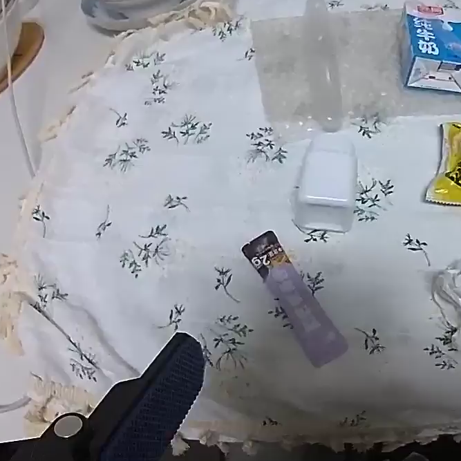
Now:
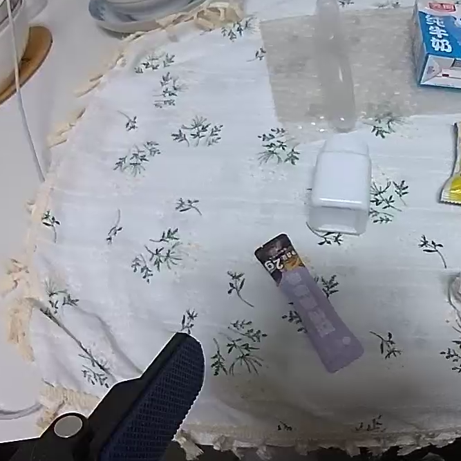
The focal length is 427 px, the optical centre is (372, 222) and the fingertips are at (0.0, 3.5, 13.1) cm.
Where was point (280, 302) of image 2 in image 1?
[266, 298]
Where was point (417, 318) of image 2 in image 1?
[401, 315]
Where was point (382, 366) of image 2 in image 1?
[367, 362]
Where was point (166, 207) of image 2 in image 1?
[155, 204]
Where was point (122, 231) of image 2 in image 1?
[111, 227]
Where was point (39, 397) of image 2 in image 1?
[28, 390]
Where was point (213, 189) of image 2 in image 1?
[202, 186]
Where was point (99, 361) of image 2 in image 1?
[88, 354]
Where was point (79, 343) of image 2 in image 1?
[68, 337]
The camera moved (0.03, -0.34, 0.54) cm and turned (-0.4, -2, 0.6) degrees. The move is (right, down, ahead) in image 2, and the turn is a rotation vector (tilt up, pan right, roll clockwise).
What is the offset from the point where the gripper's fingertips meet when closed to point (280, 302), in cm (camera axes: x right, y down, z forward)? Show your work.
In image 1: (266, 298)
Lens distortion: small
Without the rotation = (266, 298) rotated by (0.4, 2, -0.6) degrees = (283, 295)
Disparity in y = 295 − 302 = -7 px, too small to triangulate
Estimated depth ≈ 28.6 cm
Right of the camera ≈ -6.4 cm
Down from the camera ≈ 5.5 cm
Offset = (right, down, depth) − fingertips = (-6.4, 5.5, 28.6) − (0.0, 3.5, 13.1) = (-6.4, 2.0, 15.5) cm
Between the fingers? no
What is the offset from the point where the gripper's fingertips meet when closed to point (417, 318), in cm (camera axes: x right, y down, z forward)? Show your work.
In image 1: (401, 315)
Lens distortion: small
Without the rotation = (401, 315) rotated by (0.4, 2, -0.6) degrees = (417, 312)
Disparity in y = 312 − 318 = -6 px, too small to triangulate
Estimated depth ≈ 29.1 cm
Right of the camera ≈ 3.1 cm
Down from the camera ≈ 6.7 cm
Offset = (right, down, depth) − fingertips = (3.1, 6.7, 29.1) − (0.0, 3.5, 13.1) = (3.1, 3.2, 16.0) cm
Between the fingers? no
